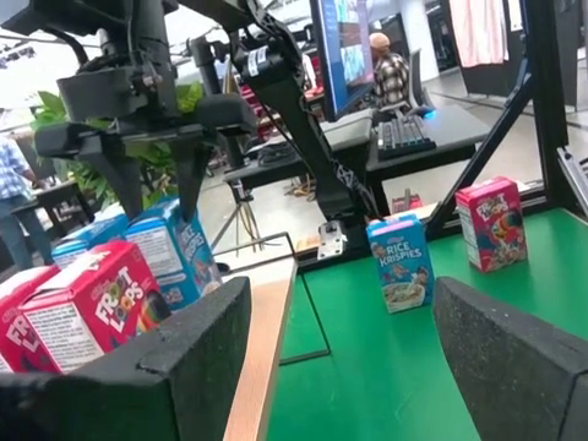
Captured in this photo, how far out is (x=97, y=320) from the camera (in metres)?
0.238

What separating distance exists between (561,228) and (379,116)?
1057 millimetres

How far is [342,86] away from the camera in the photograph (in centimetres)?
102.2

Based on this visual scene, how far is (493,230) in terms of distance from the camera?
0.548 meters

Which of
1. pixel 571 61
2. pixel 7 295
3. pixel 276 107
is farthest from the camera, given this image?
pixel 571 61

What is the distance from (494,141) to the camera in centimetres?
65.3

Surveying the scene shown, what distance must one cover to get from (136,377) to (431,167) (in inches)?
43.69

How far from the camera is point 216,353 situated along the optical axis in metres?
0.079

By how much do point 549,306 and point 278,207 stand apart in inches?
135.11

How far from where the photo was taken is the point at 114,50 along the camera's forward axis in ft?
1.093

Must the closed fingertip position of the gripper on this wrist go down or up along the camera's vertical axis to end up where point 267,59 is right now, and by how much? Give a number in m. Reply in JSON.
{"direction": "up", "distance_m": 0.239}

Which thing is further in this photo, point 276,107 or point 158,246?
point 276,107

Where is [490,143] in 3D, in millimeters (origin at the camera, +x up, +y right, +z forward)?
(129, 331, 656)

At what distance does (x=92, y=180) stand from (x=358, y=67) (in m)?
0.941

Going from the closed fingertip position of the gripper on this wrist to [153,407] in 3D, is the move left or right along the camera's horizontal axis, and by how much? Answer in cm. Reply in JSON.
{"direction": "left", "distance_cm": 3.3}

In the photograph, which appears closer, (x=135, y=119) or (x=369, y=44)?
(x=135, y=119)

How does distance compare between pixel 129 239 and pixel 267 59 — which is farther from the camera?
pixel 267 59

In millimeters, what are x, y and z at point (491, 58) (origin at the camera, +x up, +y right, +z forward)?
(1922, 2344, 4604)

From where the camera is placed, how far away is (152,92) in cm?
31.9

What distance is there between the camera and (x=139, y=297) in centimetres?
27.8

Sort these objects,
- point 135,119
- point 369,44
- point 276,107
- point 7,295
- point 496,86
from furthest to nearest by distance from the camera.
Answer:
point 496,86 → point 369,44 → point 276,107 → point 135,119 → point 7,295

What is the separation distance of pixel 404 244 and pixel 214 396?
46.9cm

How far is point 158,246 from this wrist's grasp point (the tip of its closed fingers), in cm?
26.6

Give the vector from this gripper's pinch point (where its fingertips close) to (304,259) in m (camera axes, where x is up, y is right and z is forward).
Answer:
(-0.057, 0.008, 0.688)

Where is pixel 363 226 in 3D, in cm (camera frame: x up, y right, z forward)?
(-1.1, 13.2, 75.2)

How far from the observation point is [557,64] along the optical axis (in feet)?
1.955

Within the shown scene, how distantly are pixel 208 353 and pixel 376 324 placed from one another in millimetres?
507
